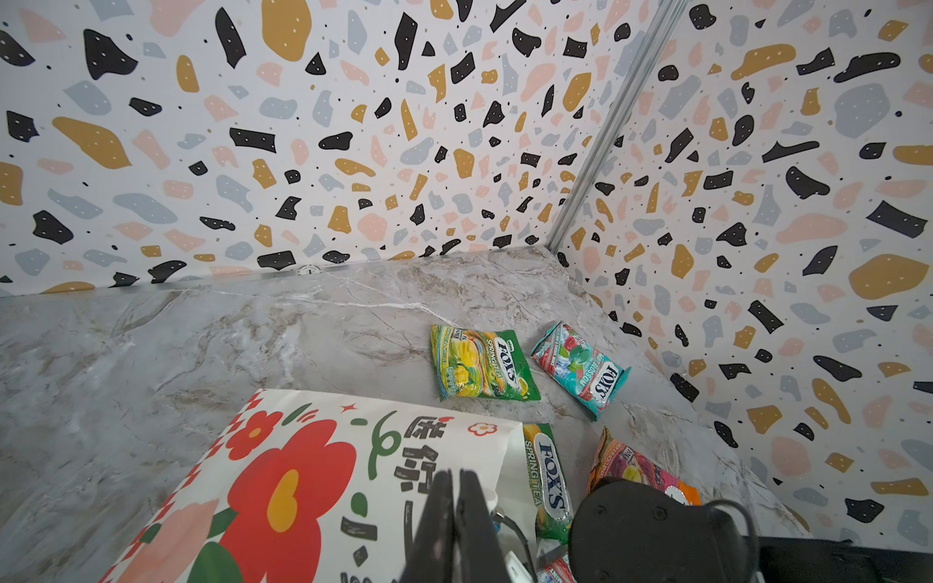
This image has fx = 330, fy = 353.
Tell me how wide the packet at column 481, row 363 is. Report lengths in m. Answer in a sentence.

For the packet at column 481, row 363, the width is 0.109 metres.

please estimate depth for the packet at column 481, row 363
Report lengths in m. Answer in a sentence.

The packet at column 481, row 363 is at a depth of 0.504 metres.

